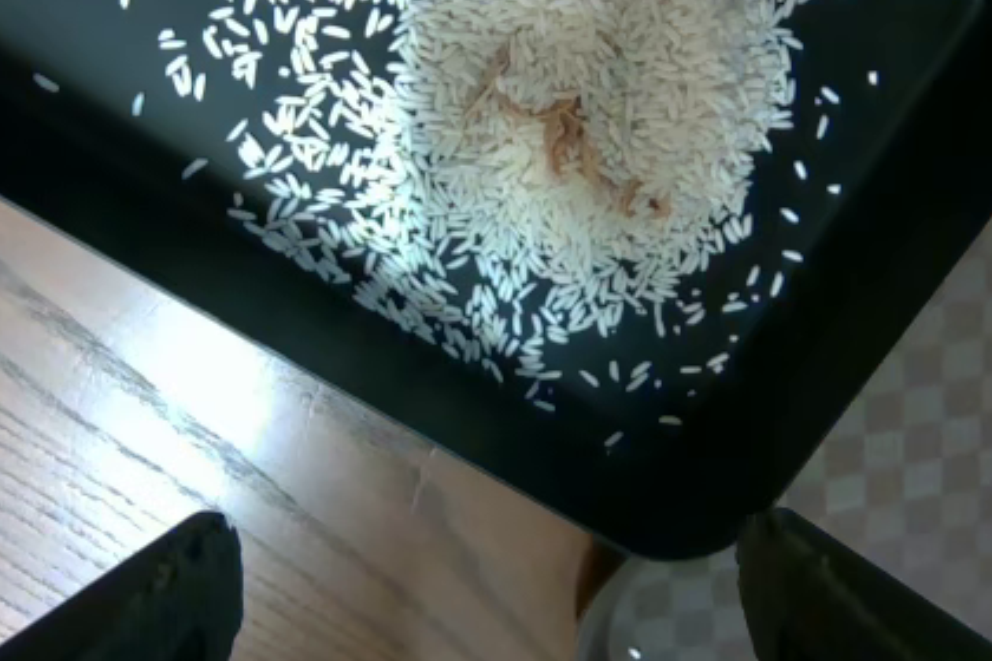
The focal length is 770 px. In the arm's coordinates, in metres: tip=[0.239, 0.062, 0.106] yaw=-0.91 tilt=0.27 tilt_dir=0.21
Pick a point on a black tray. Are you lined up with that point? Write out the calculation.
Black tray: pixel (986, 43)
Where the gripper would land: (430, 316)
Offset right in the image: about 0.146 m
Offset up in the image: about 0.074 m
Image right, in the arm's axes = (cos(yaw), sin(yaw)) = (cos(-0.91), sin(-0.91)) = (0.614, -0.790)
Image up, in the arm's axes = (-sin(yaw), cos(yaw)) = (0.790, 0.614)
Move = offset right * image right + offset up * image up = 0.146 * (0.614, -0.790) + 0.074 * (0.790, 0.614) = (0.148, -0.070) m
Target = tip + move = (0.239, 0.062) + (0.148, -0.070) = (0.387, -0.008) m
Length of the move = sqrt(0.148^2 + (-0.070)^2) = 0.164 m
Lined up (within 0.02 m)? 0.164 >= 0.02, so no
